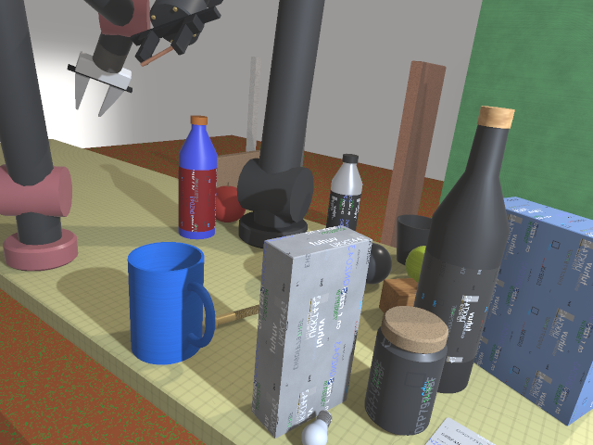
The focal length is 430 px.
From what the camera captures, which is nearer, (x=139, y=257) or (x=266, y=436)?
(x=266, y=436)

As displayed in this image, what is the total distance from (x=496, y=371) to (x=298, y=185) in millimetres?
431

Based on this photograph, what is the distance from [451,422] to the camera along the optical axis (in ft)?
1.420

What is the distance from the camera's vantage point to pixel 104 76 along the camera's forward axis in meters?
0.894

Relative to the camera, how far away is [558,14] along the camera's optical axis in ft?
4.779

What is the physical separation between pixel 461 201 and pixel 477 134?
6.5cm

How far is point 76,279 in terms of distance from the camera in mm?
631

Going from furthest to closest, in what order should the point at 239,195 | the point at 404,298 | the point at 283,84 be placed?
the point at 239,195
the point at 283,84
the point at 404,298

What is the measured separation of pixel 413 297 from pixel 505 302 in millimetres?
126

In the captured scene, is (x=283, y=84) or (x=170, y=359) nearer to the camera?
(x=170, y=359)

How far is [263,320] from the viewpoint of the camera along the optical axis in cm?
38.0

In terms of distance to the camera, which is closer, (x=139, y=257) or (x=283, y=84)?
(x=139, y=257)

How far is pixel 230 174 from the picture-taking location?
244.2 centimetres

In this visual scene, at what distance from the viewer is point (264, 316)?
1.241ft

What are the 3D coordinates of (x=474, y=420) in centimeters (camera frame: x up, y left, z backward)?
(-20.1, -18.1, -43.9)

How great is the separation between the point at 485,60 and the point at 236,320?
1.496m

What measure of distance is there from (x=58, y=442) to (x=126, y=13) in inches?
46.23

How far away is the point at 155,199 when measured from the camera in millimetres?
1014

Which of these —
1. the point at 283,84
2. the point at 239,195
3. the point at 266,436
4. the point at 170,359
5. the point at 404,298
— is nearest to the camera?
the point at 266,436

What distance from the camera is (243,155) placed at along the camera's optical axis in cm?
248.8

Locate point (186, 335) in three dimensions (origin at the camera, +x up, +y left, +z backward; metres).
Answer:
(-0.124, 0.121, -0.476)

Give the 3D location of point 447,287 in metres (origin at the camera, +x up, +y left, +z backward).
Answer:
(-0.066, -0.152, -0.437)

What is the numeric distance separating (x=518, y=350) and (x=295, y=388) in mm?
264
